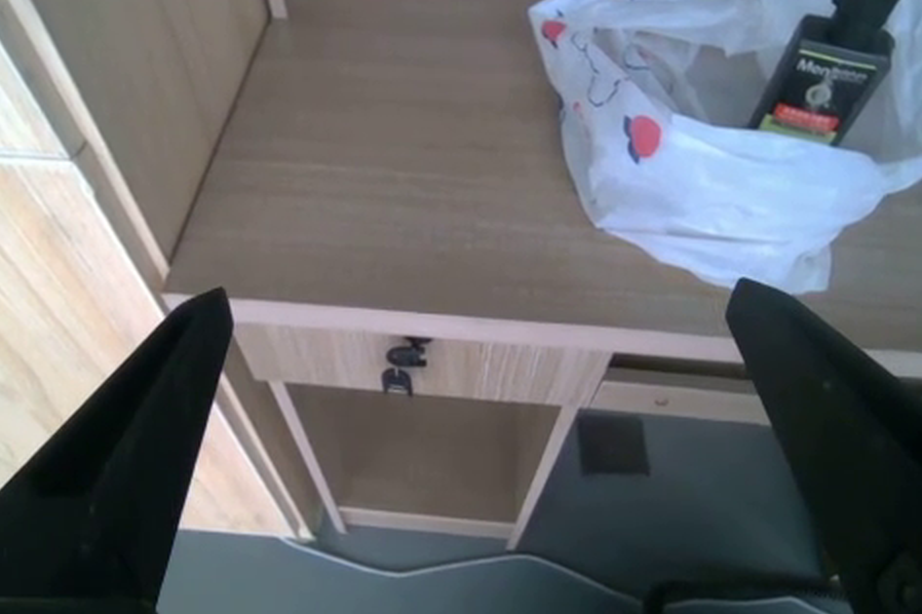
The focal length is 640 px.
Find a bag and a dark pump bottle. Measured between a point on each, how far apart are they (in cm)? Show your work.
Bag: at (735, 197), depth ≈ 38.2 cm
Dark pump bottle: at (835, 61), depth ≈ 41.9 cm
Difference across the image ≈ 12.9 cm
Depth difference = 41.9 - 38.2 = 3.7 cm
Distance = √(difference across the image² + depth difference²) = √(12.9² + 3.7²) = 13.4 cm
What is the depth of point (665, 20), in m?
0.519
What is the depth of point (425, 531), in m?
1.025
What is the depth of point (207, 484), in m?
0.770
